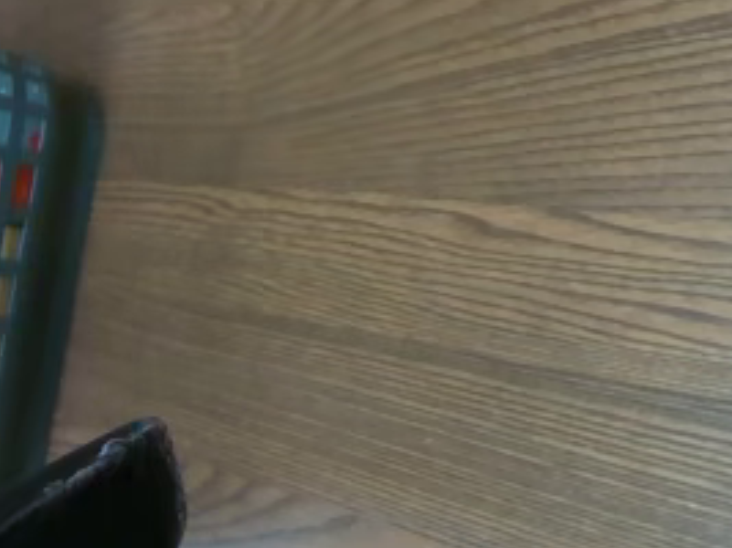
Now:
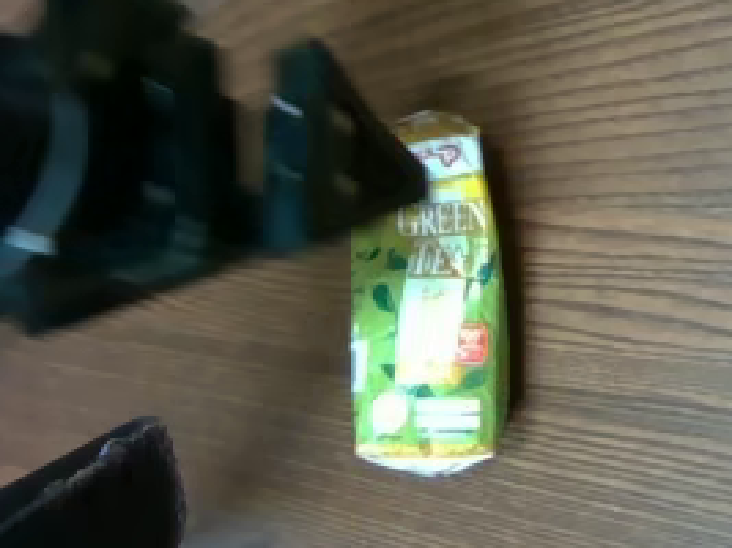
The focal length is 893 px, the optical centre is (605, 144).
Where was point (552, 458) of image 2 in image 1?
[634, 454]
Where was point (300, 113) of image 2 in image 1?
moved
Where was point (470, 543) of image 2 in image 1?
[549, 531]
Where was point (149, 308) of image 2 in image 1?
[254, 291]
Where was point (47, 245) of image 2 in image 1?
moved
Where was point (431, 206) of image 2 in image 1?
moved
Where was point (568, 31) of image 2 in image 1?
[674, 52]
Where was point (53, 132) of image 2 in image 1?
moved
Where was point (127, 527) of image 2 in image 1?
on the gripper
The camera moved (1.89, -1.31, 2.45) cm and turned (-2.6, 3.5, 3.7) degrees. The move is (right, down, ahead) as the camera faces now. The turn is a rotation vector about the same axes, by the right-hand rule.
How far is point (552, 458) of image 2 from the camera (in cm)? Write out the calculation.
In image 1: (634, 454)
Lens distortion: small
Without the rotation = (634, 454) rotated by (2.6, -3.5, -3.7) degrees = (598, 408)
Disparity in y = 408 - 458 = -50 px
Pixels from centre = 408 - 144 = 264 px
Depth = (focal length × move down - pixels from centre × move ahead) / disparity = (893 × (-1.31) - 264 × 2.45) / (-50) = (-1169.83 - 646.8) / (-50) = -1816.63 / (-50) = 36.3 cm
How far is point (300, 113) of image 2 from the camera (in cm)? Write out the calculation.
In image 1: it moved, so can't triangulate
Depth ≈ 28.0 cm
